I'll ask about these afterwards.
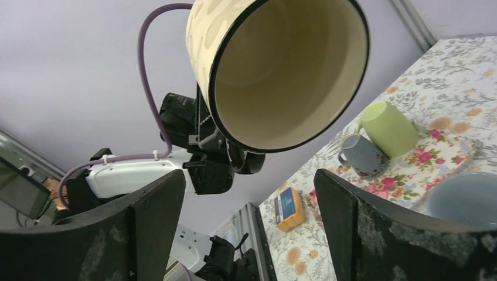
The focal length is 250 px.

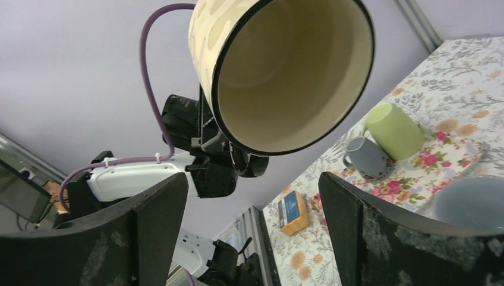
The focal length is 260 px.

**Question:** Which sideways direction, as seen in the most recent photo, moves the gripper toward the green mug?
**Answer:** right

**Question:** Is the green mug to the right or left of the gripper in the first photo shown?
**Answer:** right

